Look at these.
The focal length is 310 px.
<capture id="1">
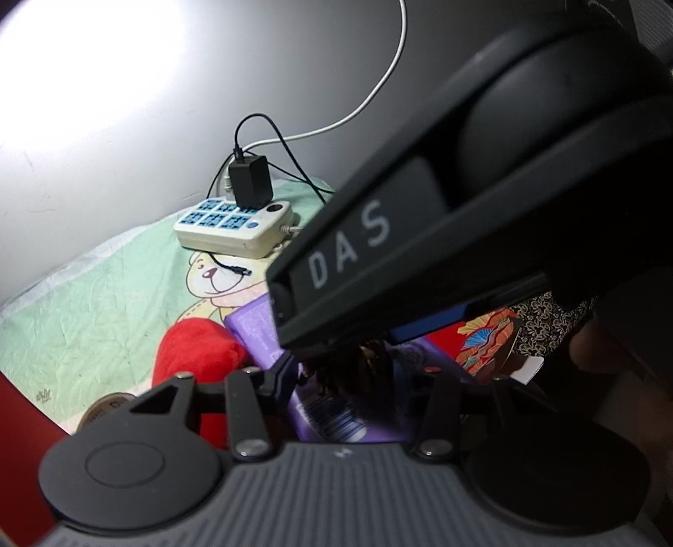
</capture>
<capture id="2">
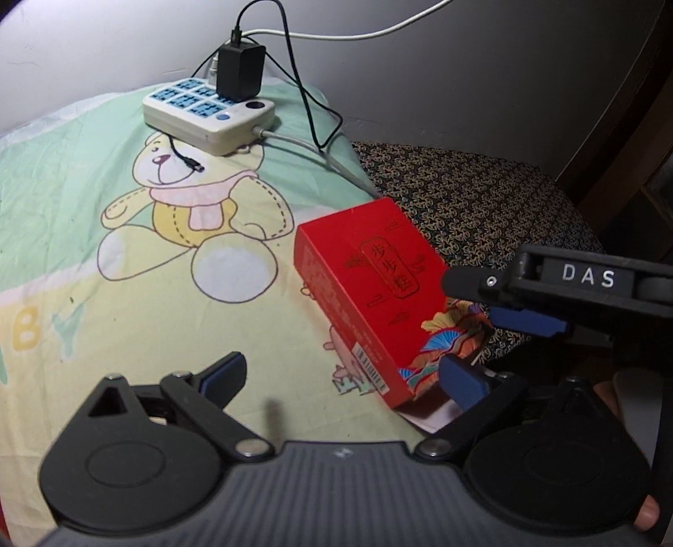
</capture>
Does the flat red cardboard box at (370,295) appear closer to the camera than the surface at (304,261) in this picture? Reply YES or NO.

YES

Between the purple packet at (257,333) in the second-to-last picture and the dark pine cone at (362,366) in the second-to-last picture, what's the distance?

8.5 cm

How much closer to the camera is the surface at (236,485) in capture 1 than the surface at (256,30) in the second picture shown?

19.3 cm

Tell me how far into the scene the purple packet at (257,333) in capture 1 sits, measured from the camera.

18.7 cm

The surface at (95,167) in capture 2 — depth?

23.3 cm

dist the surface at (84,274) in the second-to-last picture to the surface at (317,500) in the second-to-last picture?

53.4 cm

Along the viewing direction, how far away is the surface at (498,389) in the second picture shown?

8.3 cm

